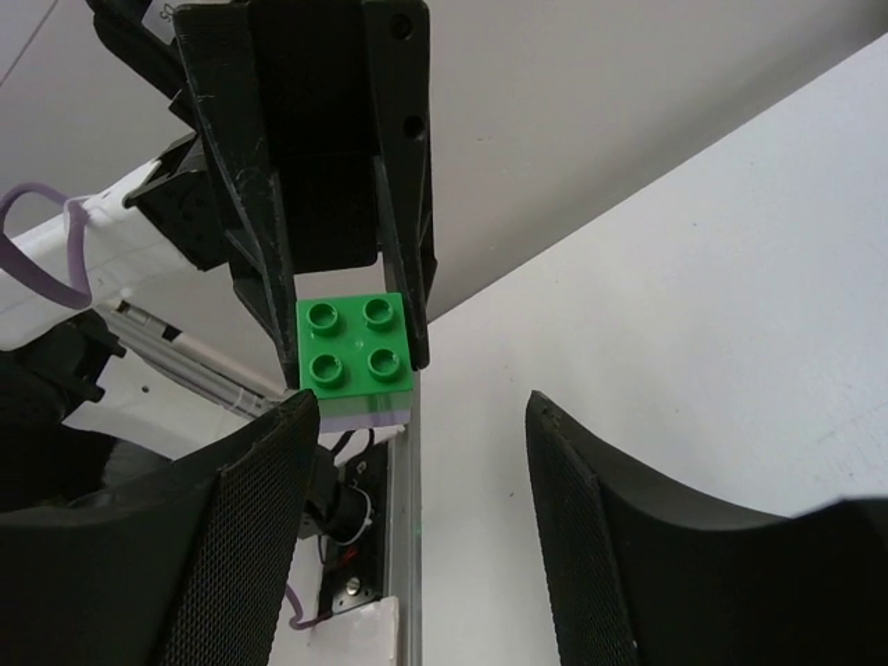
Horizontally, the green lego at (355, 368) is offset from the gripper to the left.
